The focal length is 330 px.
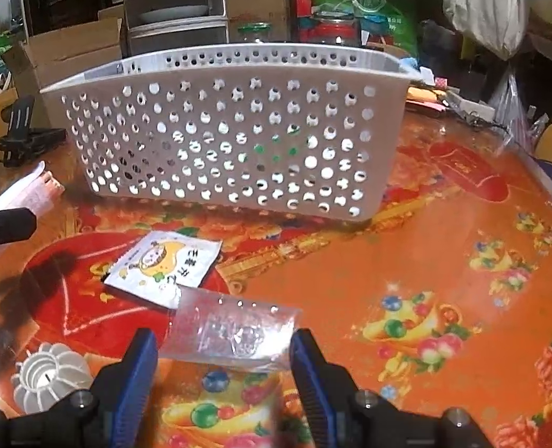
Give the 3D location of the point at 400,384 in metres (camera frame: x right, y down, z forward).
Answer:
(0.069, 0.082, 0.148)

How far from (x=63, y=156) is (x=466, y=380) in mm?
525

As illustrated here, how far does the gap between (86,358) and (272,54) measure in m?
0.365

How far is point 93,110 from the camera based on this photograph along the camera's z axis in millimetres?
212

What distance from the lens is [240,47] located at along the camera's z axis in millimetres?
353

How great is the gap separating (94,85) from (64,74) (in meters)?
0.387

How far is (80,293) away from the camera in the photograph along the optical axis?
0.192m

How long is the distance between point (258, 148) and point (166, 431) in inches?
7.00

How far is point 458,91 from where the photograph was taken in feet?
2.111

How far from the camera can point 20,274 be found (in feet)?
0.664

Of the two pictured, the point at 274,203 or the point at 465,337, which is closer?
the point at 465,337

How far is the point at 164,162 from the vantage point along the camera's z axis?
0.772ft

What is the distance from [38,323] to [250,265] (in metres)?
0.154

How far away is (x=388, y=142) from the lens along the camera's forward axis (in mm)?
203

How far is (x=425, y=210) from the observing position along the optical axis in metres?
0.284

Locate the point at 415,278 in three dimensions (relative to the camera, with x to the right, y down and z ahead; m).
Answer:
(0.100, 0.036, 0.213)

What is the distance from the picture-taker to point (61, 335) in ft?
0.532

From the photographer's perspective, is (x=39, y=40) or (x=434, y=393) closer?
(x=434, y=393)

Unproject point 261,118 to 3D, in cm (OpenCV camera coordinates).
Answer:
(-0.8, -6.7, 19.9)

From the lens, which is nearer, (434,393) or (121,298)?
(434,393)

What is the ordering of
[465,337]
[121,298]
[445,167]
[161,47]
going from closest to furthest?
[465,337]
[121,298]
[445,167]
[161,47]

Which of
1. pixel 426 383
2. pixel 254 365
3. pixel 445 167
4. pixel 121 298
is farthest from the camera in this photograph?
pixel 445 167

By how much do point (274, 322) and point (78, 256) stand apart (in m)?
0.181
